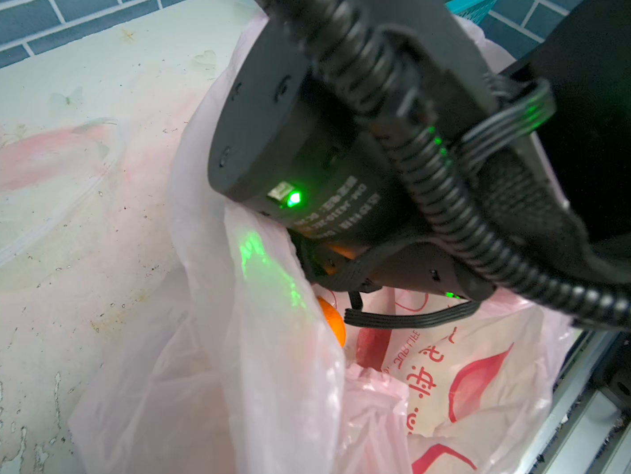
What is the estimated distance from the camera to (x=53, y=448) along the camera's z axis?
21.6 centimetres

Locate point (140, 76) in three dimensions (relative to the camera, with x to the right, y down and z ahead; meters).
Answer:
(-0.254, -0.215, 0.422)

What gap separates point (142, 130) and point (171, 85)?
0.282 ft

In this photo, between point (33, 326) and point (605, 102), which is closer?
point (605, 102)

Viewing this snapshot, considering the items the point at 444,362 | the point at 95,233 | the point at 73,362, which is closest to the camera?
the point at 444,362

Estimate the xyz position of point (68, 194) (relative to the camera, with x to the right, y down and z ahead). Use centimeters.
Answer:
(-28.3, -4.5, 32.2)

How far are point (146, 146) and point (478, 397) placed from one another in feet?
1.336

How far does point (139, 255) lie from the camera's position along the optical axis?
0.298 meters

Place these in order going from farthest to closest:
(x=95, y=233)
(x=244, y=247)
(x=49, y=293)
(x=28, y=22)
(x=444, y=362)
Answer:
1. (x=28, y=22)
2. (x=95, y=233)
3. (x=49, y=293)
4. (x=444, y=362)
5. (x=244, y=247)

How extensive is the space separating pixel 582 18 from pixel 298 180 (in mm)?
85

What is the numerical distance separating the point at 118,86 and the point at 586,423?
2.080 feet

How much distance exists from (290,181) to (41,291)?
1.093 feet

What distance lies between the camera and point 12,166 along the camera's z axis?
1.091ft

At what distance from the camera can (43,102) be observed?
38.2 cm

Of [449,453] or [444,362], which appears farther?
[444,362]

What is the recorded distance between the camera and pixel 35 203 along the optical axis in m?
0.313

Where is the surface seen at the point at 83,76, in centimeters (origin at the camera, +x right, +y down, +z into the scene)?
(-33.2, -21.4, 41.2)

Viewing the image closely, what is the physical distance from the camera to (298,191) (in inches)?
2.98

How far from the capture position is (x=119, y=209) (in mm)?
320

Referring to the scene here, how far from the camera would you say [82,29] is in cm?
46.8

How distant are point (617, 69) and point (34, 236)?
43.0 centimetres

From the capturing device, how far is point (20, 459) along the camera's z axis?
21.0 centimetres

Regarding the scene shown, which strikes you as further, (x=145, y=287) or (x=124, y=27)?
(x=124, y=27)
